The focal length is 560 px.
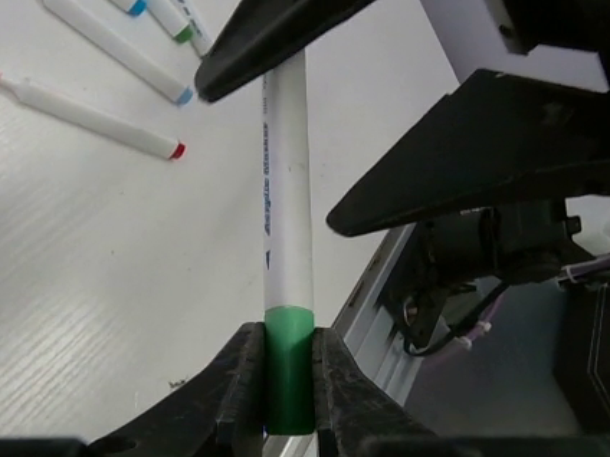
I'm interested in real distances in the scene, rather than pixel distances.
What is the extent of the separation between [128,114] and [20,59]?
61mm

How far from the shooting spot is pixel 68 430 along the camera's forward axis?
0.854 feet

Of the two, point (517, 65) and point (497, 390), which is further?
point (517, 65)

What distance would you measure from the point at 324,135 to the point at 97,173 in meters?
0.208

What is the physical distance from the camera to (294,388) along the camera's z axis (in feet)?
0.418

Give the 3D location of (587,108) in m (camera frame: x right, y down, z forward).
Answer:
(0.077, -0.033, 0.155)

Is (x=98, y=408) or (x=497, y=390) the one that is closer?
(x=98, y=408)

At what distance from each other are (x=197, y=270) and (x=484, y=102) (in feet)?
0.687

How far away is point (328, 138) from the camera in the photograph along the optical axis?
1.534 ft

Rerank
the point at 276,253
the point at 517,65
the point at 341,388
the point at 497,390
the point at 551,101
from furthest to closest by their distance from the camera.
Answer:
the point at 517,65
the point at 497,390
the point at 551,101
the point at 276,253
the point at 341,388

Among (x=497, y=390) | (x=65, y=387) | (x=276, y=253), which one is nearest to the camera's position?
(x=276, y=253)

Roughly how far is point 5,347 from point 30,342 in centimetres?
1.1

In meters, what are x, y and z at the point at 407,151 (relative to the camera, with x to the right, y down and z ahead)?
(0.034, -0.025, 0.188)

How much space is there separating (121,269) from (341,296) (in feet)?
0.610

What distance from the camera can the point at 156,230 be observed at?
1.060ft

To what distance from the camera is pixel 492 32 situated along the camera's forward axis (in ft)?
2.271

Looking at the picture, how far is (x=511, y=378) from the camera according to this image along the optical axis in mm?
625

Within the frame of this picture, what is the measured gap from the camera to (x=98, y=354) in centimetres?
28.1

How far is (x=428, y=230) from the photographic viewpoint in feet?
1.716

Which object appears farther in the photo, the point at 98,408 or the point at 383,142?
the point at 383,142

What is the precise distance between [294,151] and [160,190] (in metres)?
0.199

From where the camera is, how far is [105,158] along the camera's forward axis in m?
0.310

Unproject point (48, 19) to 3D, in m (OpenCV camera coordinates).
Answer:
(-0.135, -0.109, 0.304)
